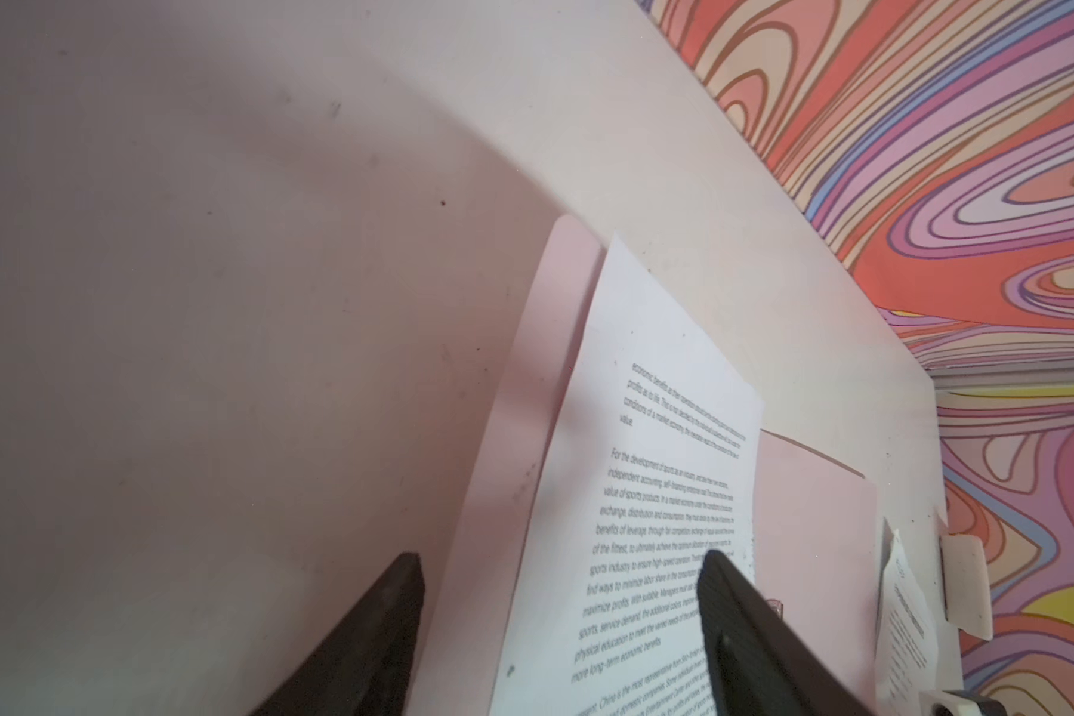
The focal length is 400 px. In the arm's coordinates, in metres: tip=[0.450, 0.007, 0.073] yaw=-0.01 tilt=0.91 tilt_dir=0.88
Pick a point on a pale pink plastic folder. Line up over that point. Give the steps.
Pale pink plastic folder: pixel (816, 505)
Going straight down, the gripper lands at: (442, 534)
Error right in the image ≈ 0.327 m
Error up in the image ≈ -0.024 m (measured in the arm's xy plane; from this camera angle, the point appears above the landing spot)
Image right, in the arm's axes = (cos(yaw), sin(yaw)) = (cos(-0.01), sin(-0.01)) = (1.000, -0.010)
Image up, in the arm's axes = (-sin(yaw), cos(yaw)) = (0.010, 1.000)
Move = error right · image right + error up · image up = 0.327 · (1.000, -0.010) + (-0.024) · (0.010, 1.000) = (0.327, -0.027) m
New position = tip + move = (0.450, 0.007) + (0.327, -0.027) = (0.777, -0.020) m
Distance to move = √(0.327² + (-0.027)²) = 0.328 m
Lined up before moving (within 0.02 m)? 0.328 ≥ 0.02, so no
